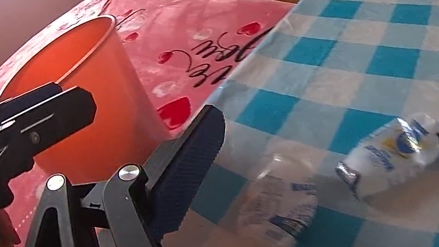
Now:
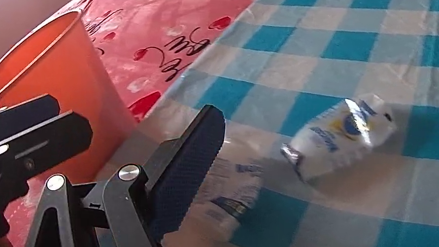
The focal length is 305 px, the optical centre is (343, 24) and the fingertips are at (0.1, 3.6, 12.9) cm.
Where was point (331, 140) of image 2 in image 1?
[387, 159]
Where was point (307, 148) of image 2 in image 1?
[363, 167]
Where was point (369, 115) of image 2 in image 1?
[421, 134]
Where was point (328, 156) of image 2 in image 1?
[384, 175]
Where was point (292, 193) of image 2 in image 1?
[347, 210]
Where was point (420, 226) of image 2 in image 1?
out of view
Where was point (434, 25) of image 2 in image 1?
out of view
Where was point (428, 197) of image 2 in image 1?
out of view
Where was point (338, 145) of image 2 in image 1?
[394, 164]
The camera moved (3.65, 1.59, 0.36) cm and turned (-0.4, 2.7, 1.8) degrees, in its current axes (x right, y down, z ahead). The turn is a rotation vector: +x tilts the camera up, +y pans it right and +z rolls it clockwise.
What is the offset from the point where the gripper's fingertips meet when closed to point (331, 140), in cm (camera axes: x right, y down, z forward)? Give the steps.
In image 1: (387, 159)
Lens distortion: too large to triangulate
Depth: about 22.1 cm
Right of the camera: about -0.9 cm
Down from the camera: about 8.9 cm
Offset = (right, down, depth) - fingertips = (-0.9, 8.9, 22.1) - (0.1, 3.6, 12.9) = (-1.0, 5.3, 9.2) cm
Between the fingers? no
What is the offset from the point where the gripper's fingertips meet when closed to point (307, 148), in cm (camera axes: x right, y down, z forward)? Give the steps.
In image 1: (363, 167)
Lens distortion: too large to triangulate
Depth: about 21.6 cm
Right of the camera: about -2.7 cm
Down from the camera: about 9.4 cm
Offset = (right, down, depth) - fingertips = (-2.7, 9.4, 21.6) - (0.1, 3.6, 12.9) = (-2.8, 5.8, 8.7) cm
Between the fingers? no
